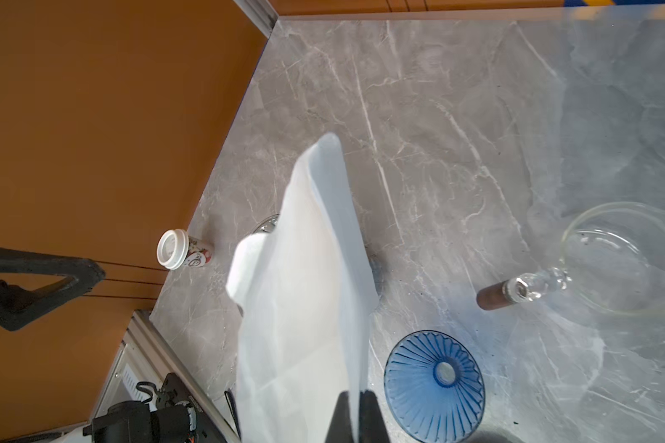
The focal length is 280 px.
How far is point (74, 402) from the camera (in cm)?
64.5
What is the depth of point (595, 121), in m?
0.318
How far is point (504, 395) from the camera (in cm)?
30.6
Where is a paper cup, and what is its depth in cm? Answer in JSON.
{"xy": [181, 253], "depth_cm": 51.5}
